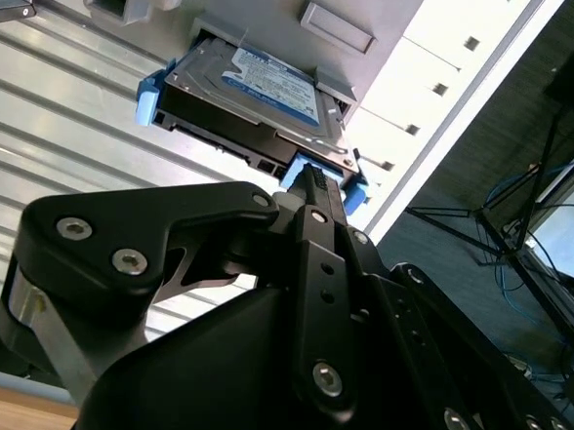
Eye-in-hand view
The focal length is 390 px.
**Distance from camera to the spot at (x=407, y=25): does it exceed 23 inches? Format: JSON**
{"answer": false}

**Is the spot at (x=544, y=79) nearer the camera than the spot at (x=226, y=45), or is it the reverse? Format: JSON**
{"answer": "spot at (x=226, y=45)"}

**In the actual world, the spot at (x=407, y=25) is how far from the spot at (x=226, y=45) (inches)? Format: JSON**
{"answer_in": 5.4}

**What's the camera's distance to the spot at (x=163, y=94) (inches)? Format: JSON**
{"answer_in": 6.7}

